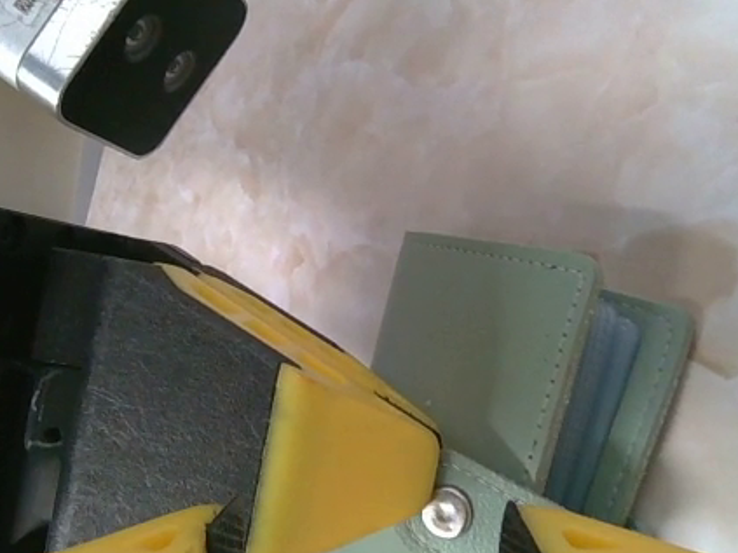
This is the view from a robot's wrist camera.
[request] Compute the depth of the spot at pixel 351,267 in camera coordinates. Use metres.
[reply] 0.232 m
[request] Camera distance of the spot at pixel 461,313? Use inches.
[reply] 6.1 in
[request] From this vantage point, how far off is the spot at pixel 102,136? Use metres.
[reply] 0.139 m
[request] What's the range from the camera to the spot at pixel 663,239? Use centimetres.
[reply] 14.0 cm
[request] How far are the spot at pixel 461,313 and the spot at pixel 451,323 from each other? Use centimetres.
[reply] 0.4 cm
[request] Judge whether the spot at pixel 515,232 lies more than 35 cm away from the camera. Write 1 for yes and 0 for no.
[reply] 0
